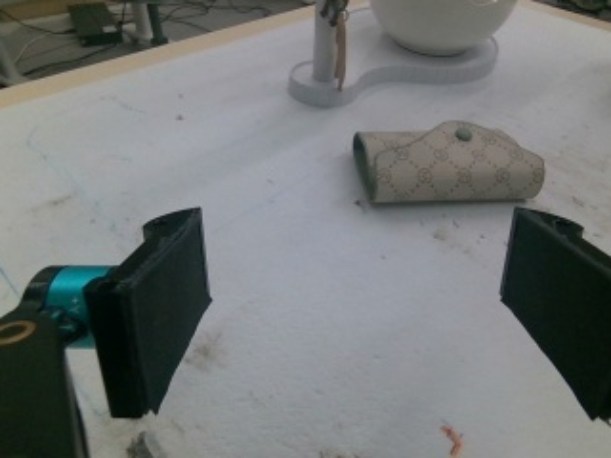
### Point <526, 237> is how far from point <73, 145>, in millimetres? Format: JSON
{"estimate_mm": 286}

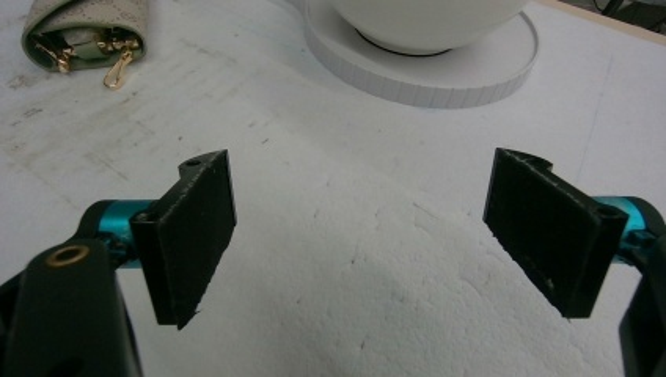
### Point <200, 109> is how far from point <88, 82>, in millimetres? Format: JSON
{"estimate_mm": 71}

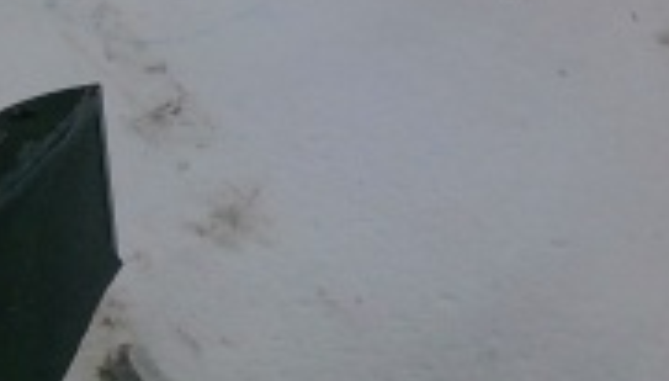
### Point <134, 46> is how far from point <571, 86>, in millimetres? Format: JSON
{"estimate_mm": 122}

